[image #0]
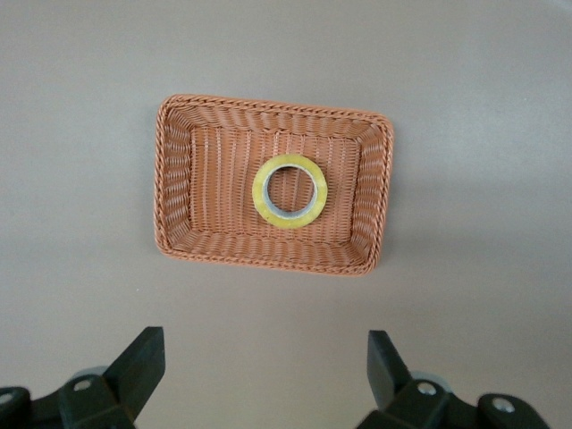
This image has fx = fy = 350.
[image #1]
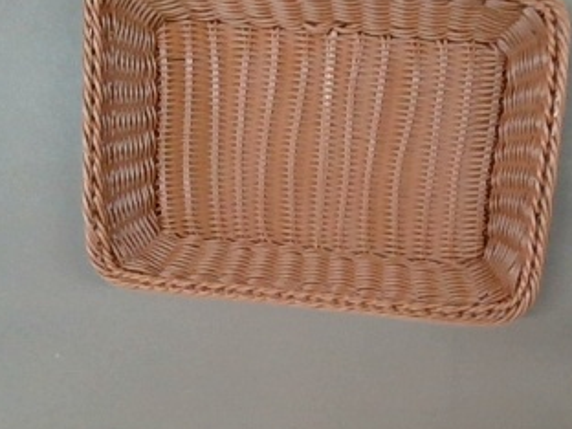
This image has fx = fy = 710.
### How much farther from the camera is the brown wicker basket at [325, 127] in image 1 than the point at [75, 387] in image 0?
47.4 centimeters

